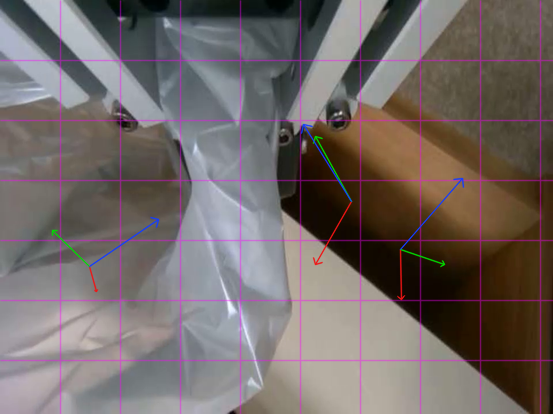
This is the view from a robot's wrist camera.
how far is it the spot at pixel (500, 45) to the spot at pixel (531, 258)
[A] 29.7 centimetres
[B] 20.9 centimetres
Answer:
[B] 20.9 centimetres
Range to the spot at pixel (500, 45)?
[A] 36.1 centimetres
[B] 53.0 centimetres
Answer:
[A] 36.1 centimetres
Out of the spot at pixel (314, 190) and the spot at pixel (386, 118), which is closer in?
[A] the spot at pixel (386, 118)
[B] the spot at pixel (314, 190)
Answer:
[A] the spot at pixel (386, 118)
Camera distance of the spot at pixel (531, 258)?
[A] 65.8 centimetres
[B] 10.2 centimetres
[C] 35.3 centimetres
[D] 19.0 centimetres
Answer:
[C] 35.3 centimetres
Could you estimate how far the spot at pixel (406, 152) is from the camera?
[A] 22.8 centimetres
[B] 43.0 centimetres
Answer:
[B] 43.0 centimetres
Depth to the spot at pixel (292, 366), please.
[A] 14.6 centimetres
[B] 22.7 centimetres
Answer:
[B] 22.7 centimetres
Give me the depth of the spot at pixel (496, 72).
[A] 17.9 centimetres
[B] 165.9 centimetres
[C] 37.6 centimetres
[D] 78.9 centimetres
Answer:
[C] 37.6 centimetres
